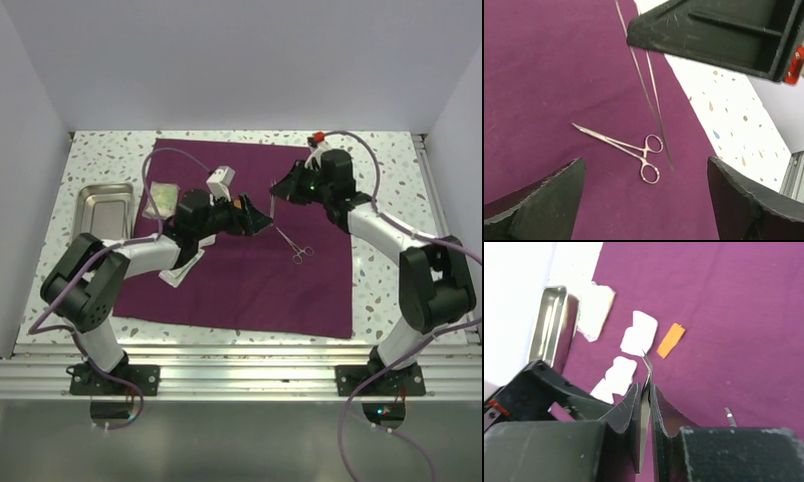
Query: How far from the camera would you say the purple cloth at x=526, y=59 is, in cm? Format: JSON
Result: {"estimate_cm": 25.7}
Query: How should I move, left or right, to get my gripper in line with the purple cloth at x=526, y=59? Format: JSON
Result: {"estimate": "left"}
